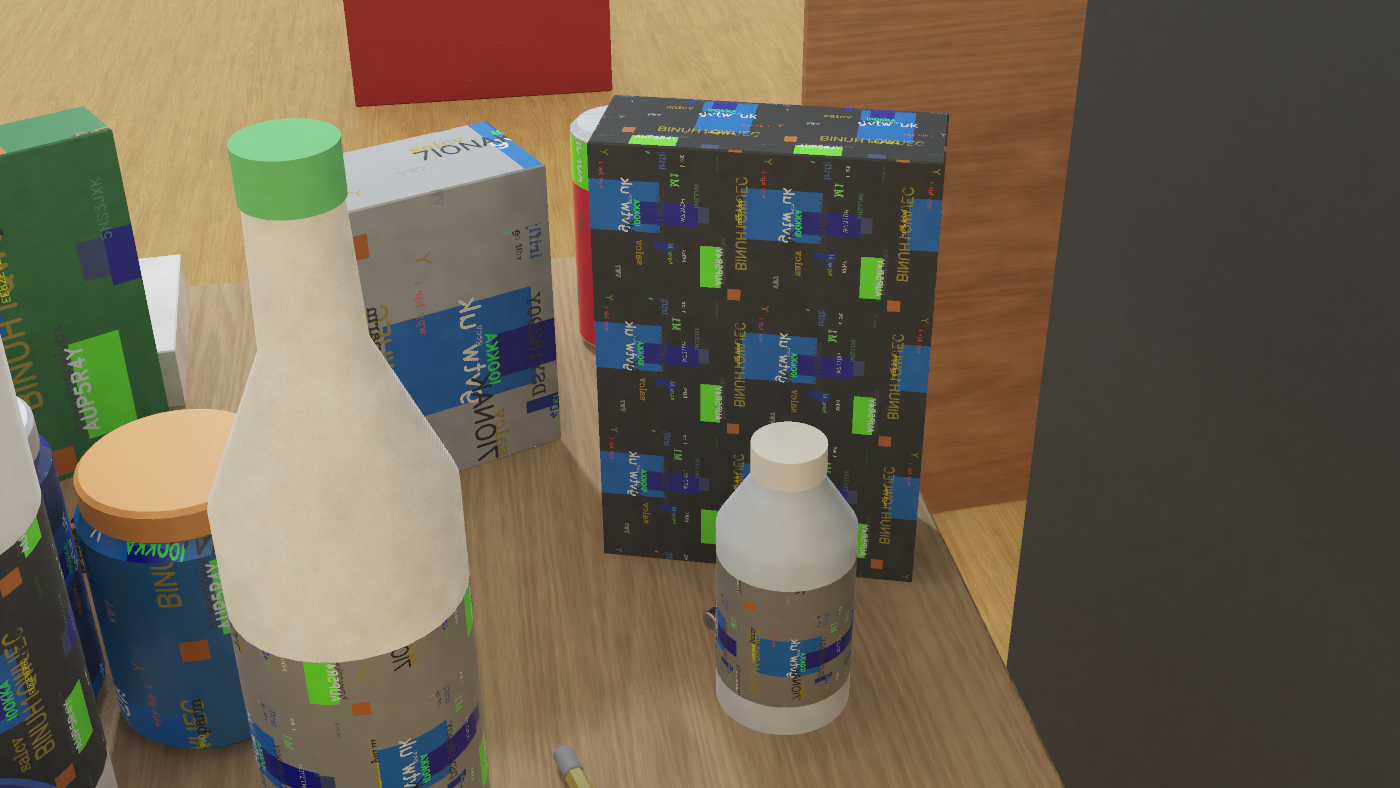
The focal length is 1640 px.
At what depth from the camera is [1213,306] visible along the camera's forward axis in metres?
0.893

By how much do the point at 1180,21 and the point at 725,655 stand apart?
46.4 centimetres

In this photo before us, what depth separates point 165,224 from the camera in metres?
3.196

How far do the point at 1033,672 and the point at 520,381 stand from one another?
1.904 ft

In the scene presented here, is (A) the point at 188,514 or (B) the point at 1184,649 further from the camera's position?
(B) the point at 1184,649

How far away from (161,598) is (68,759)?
7.0cm

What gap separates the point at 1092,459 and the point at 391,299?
522 mm

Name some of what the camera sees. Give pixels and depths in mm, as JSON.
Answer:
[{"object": "jar", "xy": [162, 576], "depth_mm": 617}]

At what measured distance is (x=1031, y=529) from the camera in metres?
1.224

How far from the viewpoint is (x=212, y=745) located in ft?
2.173

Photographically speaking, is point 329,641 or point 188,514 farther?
point 188,514

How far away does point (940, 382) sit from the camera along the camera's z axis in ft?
7.361

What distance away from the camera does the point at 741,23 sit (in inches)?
165.25

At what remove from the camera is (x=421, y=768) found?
20.50 inches

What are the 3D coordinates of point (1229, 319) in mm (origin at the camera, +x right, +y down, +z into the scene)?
(283, -40, 876)

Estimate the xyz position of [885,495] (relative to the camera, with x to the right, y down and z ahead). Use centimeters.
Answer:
(8.3, 4.6, 73.8)

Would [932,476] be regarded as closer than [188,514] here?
No

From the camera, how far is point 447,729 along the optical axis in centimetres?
52.3
